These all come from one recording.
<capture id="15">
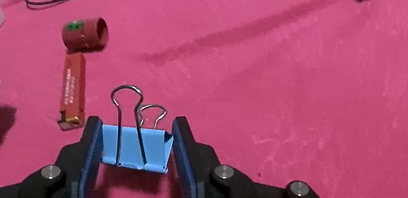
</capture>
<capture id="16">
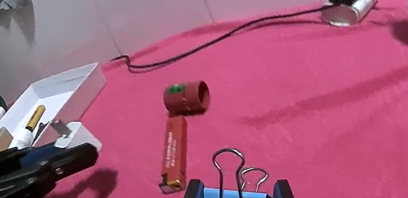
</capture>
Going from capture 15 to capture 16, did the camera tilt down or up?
up
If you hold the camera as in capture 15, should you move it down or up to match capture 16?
up
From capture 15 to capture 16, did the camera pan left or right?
left
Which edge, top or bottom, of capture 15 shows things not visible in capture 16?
bottom
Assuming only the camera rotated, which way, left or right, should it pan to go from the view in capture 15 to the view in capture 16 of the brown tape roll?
left
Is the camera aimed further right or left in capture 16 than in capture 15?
left
